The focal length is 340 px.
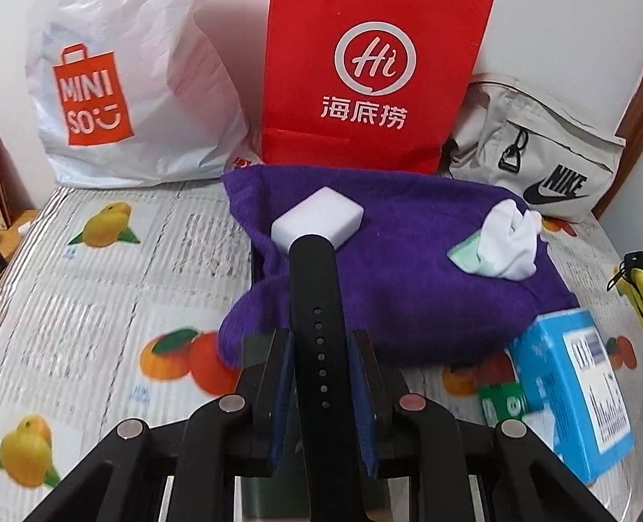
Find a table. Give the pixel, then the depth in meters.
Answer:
(53,311), 0.231 meters

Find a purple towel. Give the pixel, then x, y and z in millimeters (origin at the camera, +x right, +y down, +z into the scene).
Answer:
[408, 289], at (82, 28, 310)

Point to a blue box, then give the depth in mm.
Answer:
[574,382], 204 mm

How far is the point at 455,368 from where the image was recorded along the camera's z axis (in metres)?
0.266

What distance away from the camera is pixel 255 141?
1.288ft

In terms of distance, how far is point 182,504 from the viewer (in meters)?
0.047

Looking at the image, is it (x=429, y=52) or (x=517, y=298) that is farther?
(x=517, y=298)

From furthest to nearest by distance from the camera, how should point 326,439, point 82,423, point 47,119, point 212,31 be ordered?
point 212,31, point 47,119, point 82,423, point 326,439

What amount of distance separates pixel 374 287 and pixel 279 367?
0.217 metres

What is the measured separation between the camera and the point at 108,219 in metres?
0.306

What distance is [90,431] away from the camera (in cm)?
18.0

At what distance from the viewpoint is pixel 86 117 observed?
0.776ft

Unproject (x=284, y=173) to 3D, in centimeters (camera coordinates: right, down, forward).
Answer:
(-3.9, -9.2, 34.3)

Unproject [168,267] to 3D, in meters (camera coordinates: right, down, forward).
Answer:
(-0.140, 0.006, 0.286)

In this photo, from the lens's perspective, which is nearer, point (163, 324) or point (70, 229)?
point (163, 324)

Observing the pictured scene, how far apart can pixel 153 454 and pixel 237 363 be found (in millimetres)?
170

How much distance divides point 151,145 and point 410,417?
1.048ft

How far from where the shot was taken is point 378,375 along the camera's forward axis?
0.093 meters

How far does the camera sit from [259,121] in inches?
15.00

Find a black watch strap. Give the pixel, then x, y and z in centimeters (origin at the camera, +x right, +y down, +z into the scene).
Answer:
(317, 311), at (-0.1, 2.1, 13.7)

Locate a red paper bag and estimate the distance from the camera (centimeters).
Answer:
(369, 60), 30.0 centimeters

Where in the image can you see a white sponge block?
[317, 216]

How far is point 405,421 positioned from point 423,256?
283 millimetres
